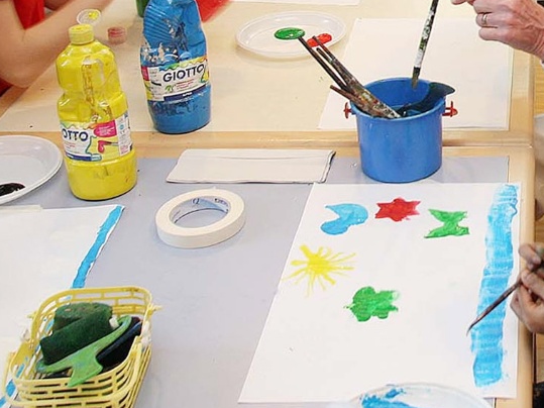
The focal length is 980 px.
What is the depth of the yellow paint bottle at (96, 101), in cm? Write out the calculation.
Endpoints: (78, 22), (108, 199)
True size ≈ 23.9 cm
Size in pixels = sqrt((108 - 78)^2 + (199 - 22)^2) = 180 px
Depth = focal length * true size / size in pixels = 980 * 23.9 / 180 = 130.1 cm
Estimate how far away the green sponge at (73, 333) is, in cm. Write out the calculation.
Endpoints: (40, 347), (112, 308)
True size ≈ 8.1 cm
Size in pixels = sqrt((112 - 40)^2 + (347 - 308)^2) = 82 px
Depth = focal length * true size / size in pixels = 980 * 8.1 / 82 = 96.8 cm
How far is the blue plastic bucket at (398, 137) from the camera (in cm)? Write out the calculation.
Endpoints: (402, 77), (402, 184)
True size ≈ 14.7 cm
Size in pixels = 184 - 77 = 107 px
Depth = focal length * true size / size in pixels = 980 * 14.7 / 107 = 134.6 cm
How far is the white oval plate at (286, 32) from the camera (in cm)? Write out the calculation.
Endpoints: (236, 35), (345, 35)
True size ≈ 21.1 cm
Size in pixels = 345 - 236 = 109 px
Depth = focal length * true size / size in pixels = 980 * 21.1 / 109 = 189.7 cm
